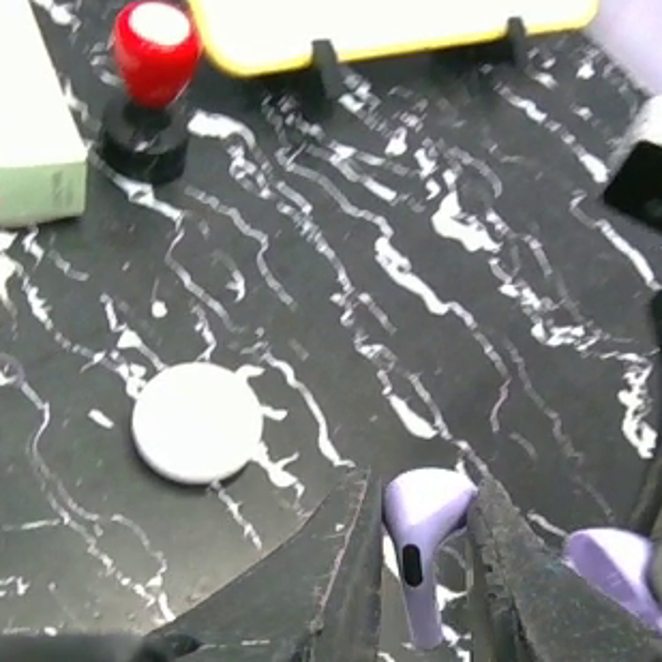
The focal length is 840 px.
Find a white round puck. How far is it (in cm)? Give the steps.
Position in the image: (196, 420)
Endpoints: (136, 439), (261, 407)
Apparent size = √((261 - 136)² + (439 - 407)²) = 129 px
Actual size ≈ 4.9 cm
Depth = focal length × actual size / apparent size = 840 × 4.9 / 129 = 31.9 cm
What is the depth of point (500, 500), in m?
0.13
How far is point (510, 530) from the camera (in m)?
0.12
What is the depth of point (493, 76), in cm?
54.8
